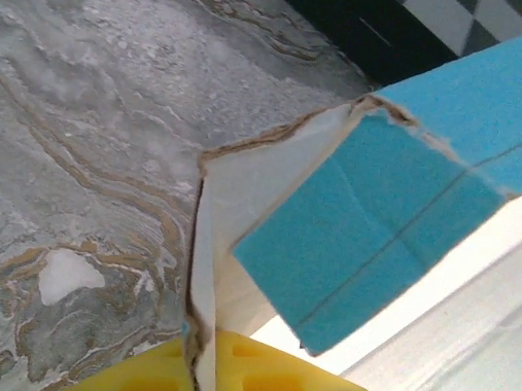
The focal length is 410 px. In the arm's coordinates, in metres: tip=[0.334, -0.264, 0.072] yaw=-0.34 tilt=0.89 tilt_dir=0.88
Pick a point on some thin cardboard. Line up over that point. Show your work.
Thin cardboard: at (327, 212)
Spot straight below the gripper: (146, 357)
Error right in the picture: about 0.011 m
Error up in the picture: about 0.025 m
Picture right, in the arm's axes = (cos(yaw), sin(yaw)) = (cos(-0.34), sin(-0.34)) = (0.943, -0.333)
Picture up, in the arm's axes = (-sin(yaw), cos(yaw)) = (0.333, 0.943)
Move = error right * picture right + error up * picture up = 0.011 * (0.943, -0.333) + 0.025 * (0.333, 0.943) = (0.019, 0.020) m
Target = tip + move = (0.334, -0.264) + (0.019, 0.020) = (0.353, -0.244) m
Distance to move = sqrt(0.019^2 + 0.020^2) = 0.028 m
Lined up already (within 0.02 m)? 0.028 >= 0.02, so no
